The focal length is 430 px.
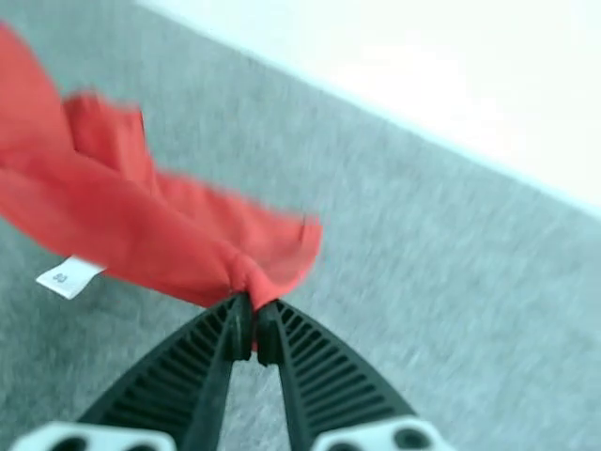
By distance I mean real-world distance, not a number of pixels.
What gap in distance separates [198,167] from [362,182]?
0.17 m

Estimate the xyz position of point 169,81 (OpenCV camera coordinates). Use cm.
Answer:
(-14.4, -16.2, 49.4)

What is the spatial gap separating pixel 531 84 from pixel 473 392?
0.30 metres

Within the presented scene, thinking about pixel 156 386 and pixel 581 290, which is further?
pixel 581 290

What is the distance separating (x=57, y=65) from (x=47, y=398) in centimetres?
36.5

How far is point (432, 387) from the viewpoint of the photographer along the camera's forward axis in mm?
334

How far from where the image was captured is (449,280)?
39.3cm

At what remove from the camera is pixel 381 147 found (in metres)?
0.48

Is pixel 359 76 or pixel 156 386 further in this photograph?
pixel 359 76

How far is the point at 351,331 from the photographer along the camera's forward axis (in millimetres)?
346

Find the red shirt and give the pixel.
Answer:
(142, 234)

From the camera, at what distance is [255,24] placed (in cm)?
51.1

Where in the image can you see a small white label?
(70, 277)

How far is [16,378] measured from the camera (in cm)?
29.7

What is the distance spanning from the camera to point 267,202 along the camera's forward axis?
0.41m

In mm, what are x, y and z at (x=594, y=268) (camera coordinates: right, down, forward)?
(304, 47, 434)

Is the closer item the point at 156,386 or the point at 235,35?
the point at 156,386

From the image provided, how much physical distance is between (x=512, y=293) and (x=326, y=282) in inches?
7.00

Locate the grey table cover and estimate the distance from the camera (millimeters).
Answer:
(441, 283), 390 millimeters

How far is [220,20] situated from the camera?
0.53 metres
